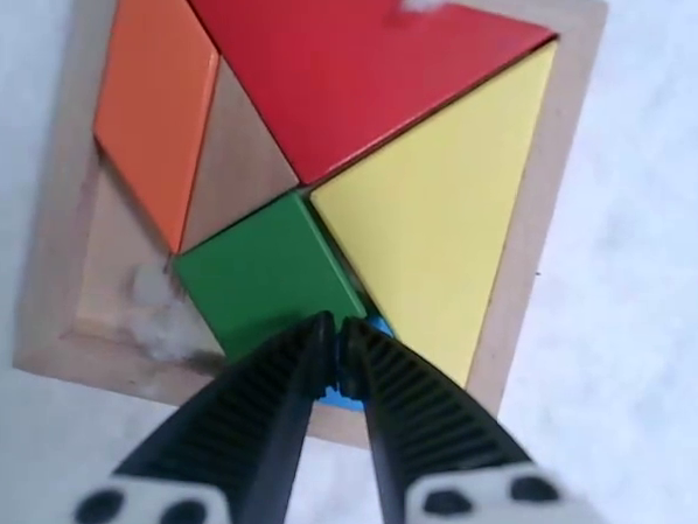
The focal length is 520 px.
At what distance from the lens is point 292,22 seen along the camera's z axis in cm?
11.7

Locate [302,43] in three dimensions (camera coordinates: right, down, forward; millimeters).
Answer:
(-10, -49, 117)

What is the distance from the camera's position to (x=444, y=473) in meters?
0.079

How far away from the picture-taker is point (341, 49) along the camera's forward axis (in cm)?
11.7

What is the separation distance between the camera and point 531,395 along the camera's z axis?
13.7cm

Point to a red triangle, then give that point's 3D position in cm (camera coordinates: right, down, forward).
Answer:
(335, 58), at (-0.3, -4.5, 11.8)

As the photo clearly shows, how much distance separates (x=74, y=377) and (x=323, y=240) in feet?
0.228

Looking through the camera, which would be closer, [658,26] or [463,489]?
[463,489]

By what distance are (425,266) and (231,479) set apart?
0.213 ft

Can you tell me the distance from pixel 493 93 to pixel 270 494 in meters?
0.095

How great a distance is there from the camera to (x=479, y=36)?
11.7cm

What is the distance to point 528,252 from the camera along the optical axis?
0.410ft

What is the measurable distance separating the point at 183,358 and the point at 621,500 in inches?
4.78

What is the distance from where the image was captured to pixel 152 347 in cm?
13.2

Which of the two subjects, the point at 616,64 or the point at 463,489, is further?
the point at 616,64

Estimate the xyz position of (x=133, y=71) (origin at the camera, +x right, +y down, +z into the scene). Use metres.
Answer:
(-0.048, -0.042, 0.118)

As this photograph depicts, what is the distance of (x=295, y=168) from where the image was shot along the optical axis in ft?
0.398
